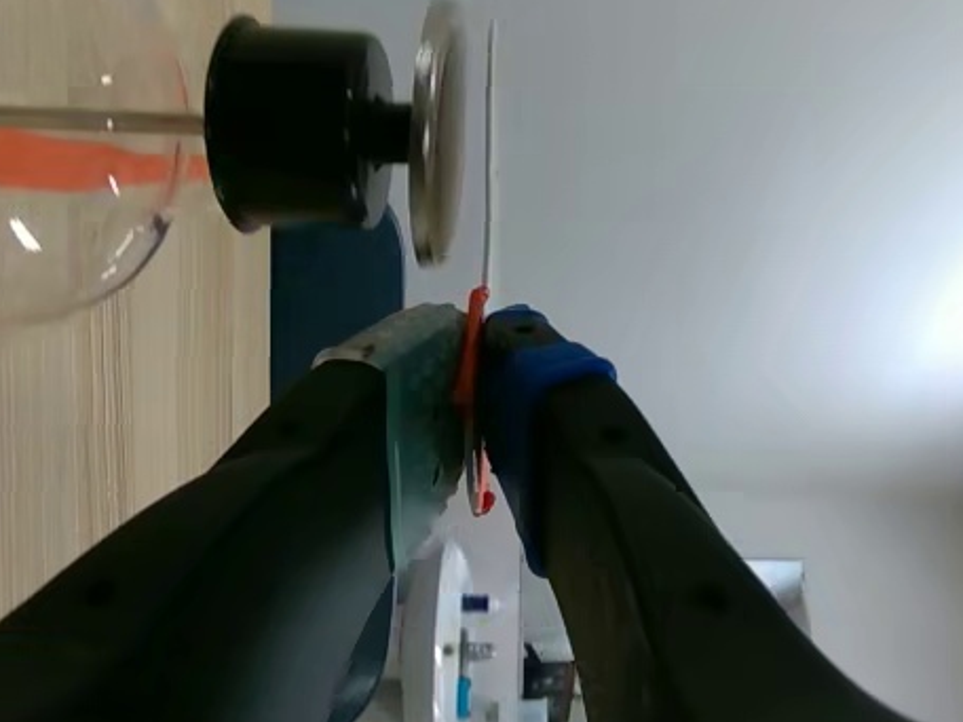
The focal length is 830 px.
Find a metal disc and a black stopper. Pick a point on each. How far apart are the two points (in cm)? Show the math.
Metal disc: at (425, 216), depth ≈ 14.1 cm
Black stopper: at (303, 123), depth ≈ 13.5 cm
Gap across the image ≈ 2.4 cm
Depth gap = 14.1 − 13.5 = 0.6 cm
Distance = √(gap across the image² + depth gap²) = √(2.4² + 0.6²) = 2.5 cm
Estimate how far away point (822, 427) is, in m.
2.257
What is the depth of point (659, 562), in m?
0.071
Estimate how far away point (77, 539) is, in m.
0.306
